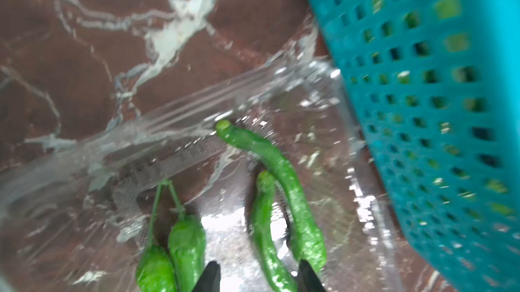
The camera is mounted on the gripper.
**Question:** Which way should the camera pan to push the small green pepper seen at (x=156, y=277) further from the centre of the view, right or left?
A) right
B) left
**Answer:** A) right

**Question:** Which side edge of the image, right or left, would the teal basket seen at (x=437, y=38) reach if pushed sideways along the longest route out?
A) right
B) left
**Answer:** B) left

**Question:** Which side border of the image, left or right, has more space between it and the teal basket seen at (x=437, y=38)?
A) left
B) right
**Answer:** A) left

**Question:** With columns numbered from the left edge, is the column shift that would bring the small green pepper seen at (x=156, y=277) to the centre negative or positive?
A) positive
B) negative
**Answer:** A) positive

